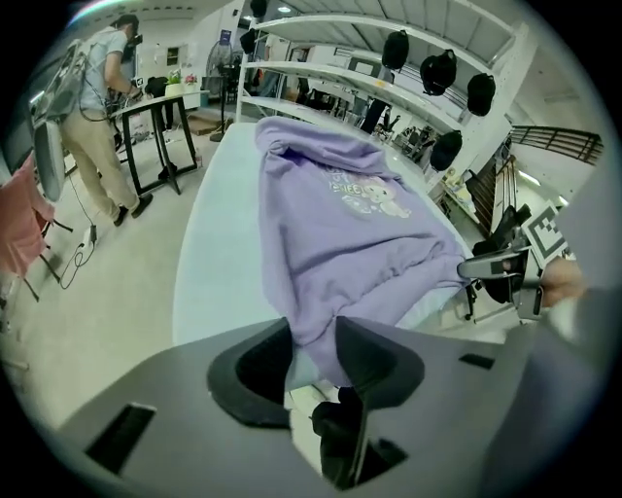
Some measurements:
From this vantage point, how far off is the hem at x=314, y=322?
116 millimetres
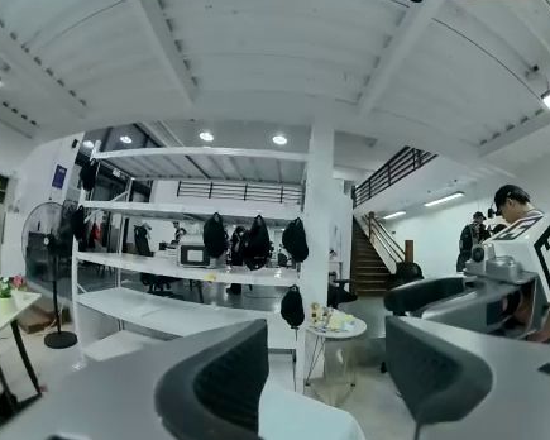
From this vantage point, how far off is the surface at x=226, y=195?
6624 millimetres
